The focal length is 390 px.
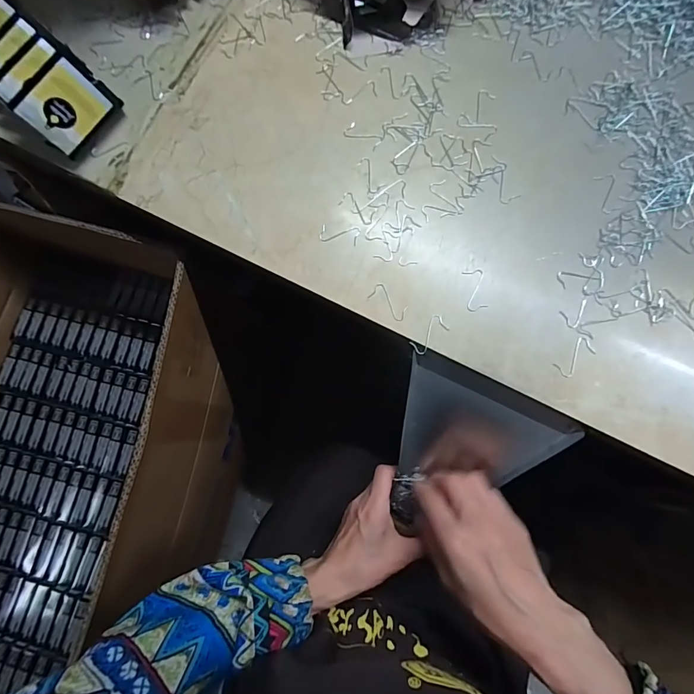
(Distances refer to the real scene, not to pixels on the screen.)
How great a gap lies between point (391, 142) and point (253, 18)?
0.637ft

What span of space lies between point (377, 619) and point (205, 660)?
15.4 centimetres

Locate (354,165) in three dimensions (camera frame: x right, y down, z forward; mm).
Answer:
(7, -164, 355)

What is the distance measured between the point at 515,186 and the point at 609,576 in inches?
28.88

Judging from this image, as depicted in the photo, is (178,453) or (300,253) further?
(178,453)

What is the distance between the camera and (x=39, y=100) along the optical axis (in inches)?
13.12

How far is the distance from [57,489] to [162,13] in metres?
0.598

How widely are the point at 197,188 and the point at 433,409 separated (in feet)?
0.980

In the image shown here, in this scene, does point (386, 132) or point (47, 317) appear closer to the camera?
point (386, 132)

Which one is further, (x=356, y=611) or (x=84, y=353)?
(x=84, y=353)

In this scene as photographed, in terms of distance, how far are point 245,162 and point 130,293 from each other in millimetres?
331

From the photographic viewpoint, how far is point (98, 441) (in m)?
0.556

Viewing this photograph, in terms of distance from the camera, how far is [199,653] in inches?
11.54

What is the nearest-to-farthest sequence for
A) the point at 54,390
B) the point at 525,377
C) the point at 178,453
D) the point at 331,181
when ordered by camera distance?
the point at 525,377 → the point at 331,181 → the point at 178,453 → the point at 54,390

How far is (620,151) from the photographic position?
0.338m

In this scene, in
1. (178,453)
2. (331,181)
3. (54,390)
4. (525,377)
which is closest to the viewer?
(525,377)

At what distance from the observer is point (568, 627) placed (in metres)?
0.262

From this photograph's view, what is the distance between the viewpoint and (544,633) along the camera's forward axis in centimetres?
26.1

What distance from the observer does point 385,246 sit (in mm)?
338

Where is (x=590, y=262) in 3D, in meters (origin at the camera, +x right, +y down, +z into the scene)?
(0.202, -0.070, 0.324)

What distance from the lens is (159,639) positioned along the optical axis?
0.291 meters

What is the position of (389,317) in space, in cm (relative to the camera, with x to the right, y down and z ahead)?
(3.6, -2.5, 32.7)

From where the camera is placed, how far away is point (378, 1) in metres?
0.355
